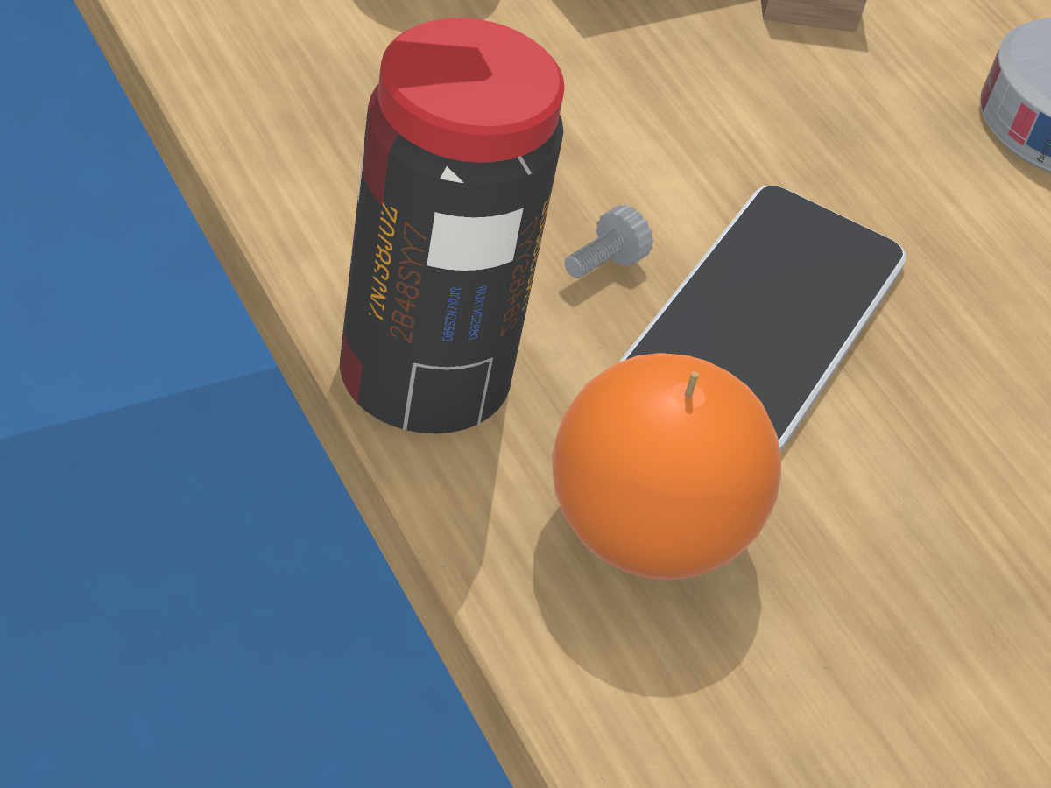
I'd like to know the distance between pixel (765, 207) and pixel (631, 453). Answer in millimetres. Format: JSON
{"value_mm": 218}
Looking at this photo, is the jar at (448, 221) or pixel (294, 638) farther from where the picture was taken? Format: JSON
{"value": "pixel (294, 638)"}
depth from camera for the bolt at (613, 242)
Answer in millimetres. Format: JSON
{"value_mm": 754}
Pixel (284, 30) closer than pixel (503, 451)? Format: JSON
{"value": false}
The phone at (778, 300) vs pixel (631, 453): is the first one nearer the camera? Format: JSON
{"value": false}
Guess how far pixel (765, 207) is from the lens. Answer in millimetres. Format: JSON
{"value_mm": 794}
depth of pixel (487, 376)
Answer in millimetres. Format: JSON
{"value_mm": 669}
